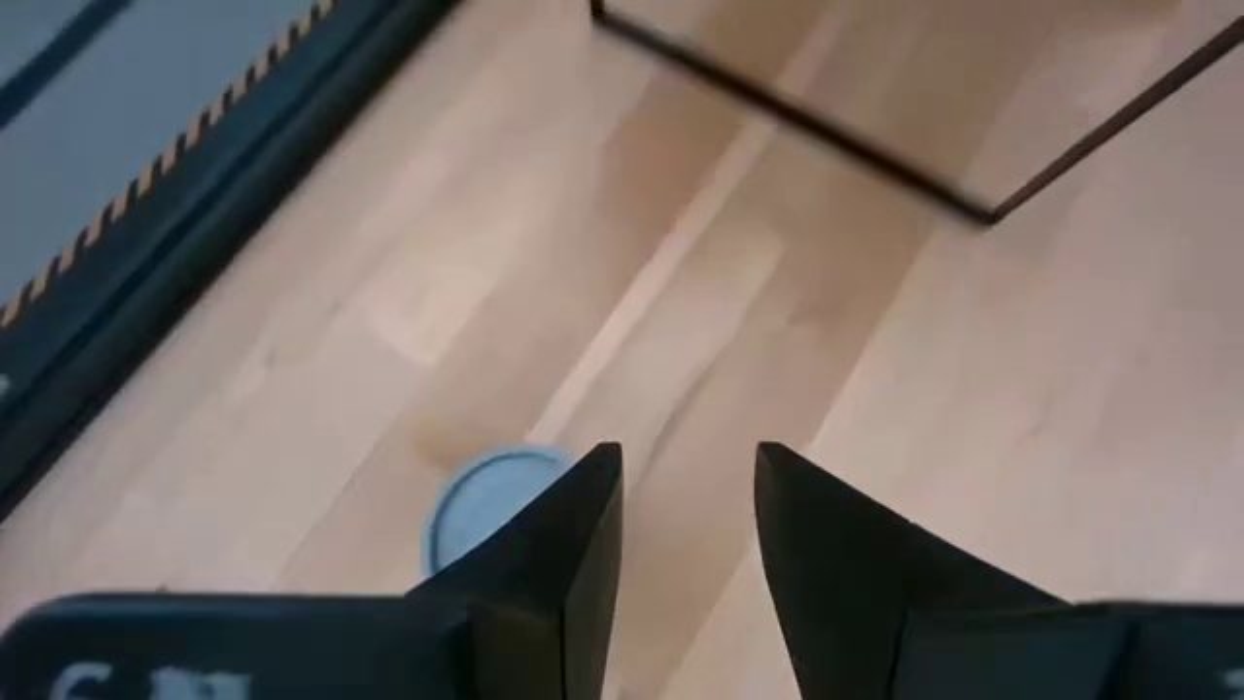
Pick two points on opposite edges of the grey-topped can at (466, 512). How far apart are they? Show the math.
Real size ≈ 5.3 cm
Edges: (424, 548), (543, 448)
Size in pixels = √((543 − 424)² + (548 − 448)²) = 155 px
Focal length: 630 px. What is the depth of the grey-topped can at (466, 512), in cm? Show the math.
Depth = focal length × real size ÷ size in pixels = 630 × 5.3 ÷ 155 = 21.5 cm
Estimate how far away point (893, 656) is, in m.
0.061
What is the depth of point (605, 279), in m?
0.262
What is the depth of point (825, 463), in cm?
24.3
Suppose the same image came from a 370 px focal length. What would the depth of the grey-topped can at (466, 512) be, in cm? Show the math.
Depth = focal length × real size ÷ size in pixels = 370 × 5.3 ÷ 155 = 12.7 cm
